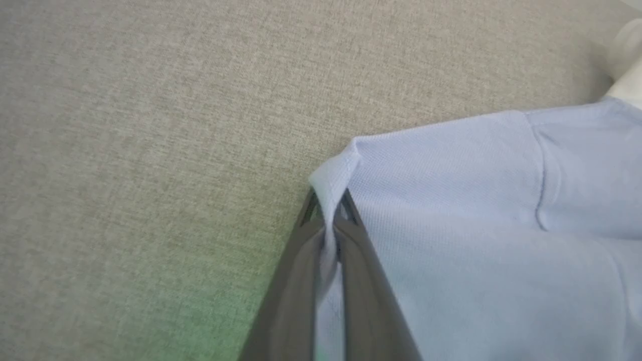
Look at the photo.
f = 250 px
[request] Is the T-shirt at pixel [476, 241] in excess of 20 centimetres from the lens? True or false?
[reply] False
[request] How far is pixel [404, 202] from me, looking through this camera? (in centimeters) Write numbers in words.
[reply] Eleven centimetres
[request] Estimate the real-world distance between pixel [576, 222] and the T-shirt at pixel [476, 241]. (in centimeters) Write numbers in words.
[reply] Six centimetres
